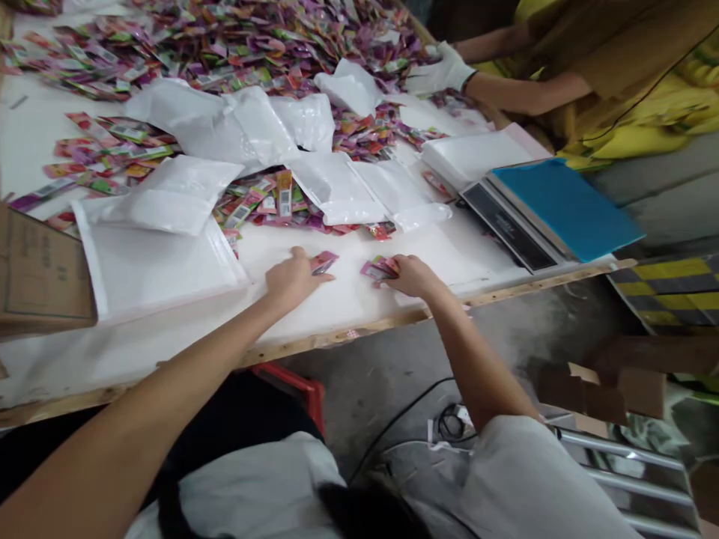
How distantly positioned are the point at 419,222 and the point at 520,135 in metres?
0.402

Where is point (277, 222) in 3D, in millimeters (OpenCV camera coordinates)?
(-145, -109, 400)

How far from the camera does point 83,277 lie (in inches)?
10.95

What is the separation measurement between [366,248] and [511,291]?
29.4cm

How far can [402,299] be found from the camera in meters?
0.439

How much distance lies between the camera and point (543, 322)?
137.9 centimetres

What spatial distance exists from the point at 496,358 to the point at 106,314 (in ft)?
1.690

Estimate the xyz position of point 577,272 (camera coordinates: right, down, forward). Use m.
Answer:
(0.457, 0.008, 0.566)

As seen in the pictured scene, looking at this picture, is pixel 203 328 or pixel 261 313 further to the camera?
pixel 203 328

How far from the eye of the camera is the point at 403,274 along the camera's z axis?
15.88 inches

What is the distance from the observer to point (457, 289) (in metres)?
0.491

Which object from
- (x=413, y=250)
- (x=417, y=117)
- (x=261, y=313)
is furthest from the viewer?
(x=417, y=117)

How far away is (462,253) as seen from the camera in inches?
20.83

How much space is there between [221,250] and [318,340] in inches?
9.45

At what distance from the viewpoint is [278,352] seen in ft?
1.027

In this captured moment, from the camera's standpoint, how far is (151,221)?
0.961 feet

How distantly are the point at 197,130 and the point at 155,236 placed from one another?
0.234 metres

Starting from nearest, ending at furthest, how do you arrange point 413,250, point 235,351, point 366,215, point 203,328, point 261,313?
1. point 235,351
2. point 261,313
3. point 203,328
4. point 366,215
5. point 413,250

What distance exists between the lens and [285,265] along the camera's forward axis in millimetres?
340

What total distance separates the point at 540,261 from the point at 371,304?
13.30 inches

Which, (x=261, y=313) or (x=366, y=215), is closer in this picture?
(x=261, y=313)

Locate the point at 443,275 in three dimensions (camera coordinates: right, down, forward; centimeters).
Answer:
(16.4, 1.5, 49.6)

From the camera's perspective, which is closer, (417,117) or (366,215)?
(366,215)
